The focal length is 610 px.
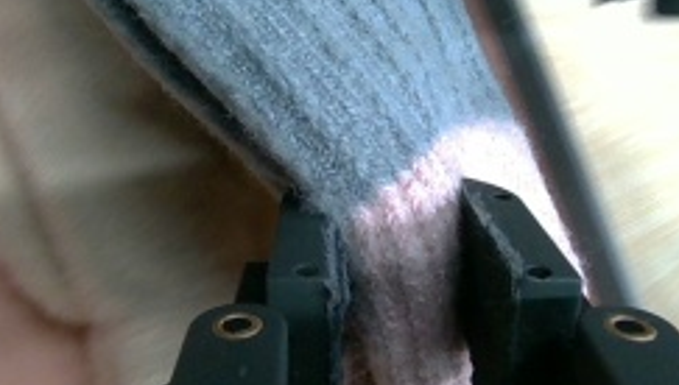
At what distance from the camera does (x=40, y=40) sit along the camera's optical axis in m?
0.18

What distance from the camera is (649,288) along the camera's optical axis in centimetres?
36.7

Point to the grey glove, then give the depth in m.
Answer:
(311, 40), 0.092 m

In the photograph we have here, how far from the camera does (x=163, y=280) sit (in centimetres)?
18.8

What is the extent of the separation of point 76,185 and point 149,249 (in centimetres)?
2.8

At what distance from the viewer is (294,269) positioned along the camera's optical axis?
0.08m

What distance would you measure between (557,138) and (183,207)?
0.12 m

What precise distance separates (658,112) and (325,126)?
43.1 cm

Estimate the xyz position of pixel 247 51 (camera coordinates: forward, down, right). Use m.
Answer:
(0.089, -0.021, -0.013)

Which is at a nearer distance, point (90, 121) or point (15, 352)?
point (15, 352)

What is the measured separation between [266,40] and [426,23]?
0.04 metres

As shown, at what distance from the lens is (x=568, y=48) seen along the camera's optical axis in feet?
1.27

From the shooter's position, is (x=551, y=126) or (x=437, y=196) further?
(x=551, y=126)

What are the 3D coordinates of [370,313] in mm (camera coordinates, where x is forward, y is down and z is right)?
(91, 18, 5)

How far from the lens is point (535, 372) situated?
0.08 metres

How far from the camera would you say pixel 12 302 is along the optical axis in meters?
0.16

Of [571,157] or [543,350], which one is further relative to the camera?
[571,157]

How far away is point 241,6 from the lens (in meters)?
0.09
